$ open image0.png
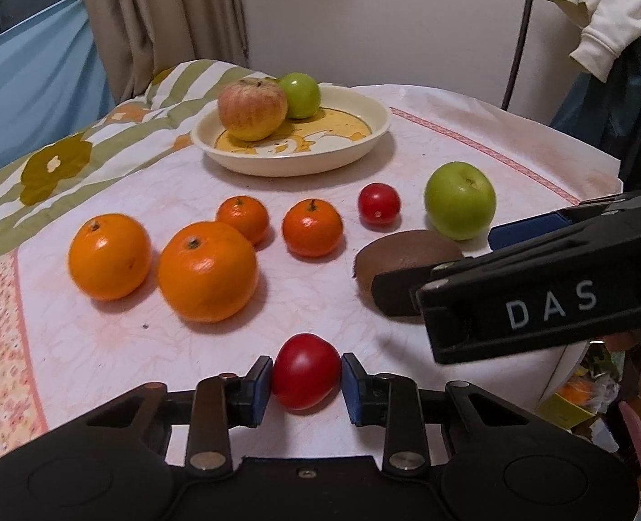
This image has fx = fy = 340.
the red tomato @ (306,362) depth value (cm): 13.7
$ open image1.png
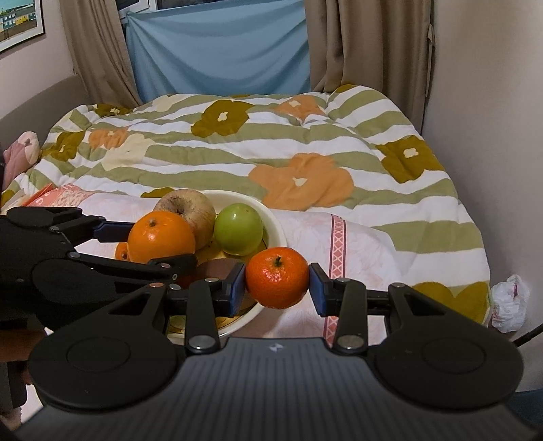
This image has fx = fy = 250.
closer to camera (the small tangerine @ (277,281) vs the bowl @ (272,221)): small tangerine
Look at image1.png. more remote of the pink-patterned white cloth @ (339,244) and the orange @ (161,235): pink-patterned white cloth
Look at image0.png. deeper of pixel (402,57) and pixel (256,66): pixel (256,66)
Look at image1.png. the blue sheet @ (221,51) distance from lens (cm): 124.5
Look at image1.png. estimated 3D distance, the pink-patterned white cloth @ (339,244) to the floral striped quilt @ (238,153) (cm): 58.3
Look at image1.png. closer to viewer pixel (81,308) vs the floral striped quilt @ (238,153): pixel (81,308)
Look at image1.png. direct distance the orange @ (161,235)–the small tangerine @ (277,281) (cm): 11.1
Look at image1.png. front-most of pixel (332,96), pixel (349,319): pixel (349,319)
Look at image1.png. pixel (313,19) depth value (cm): 91.1
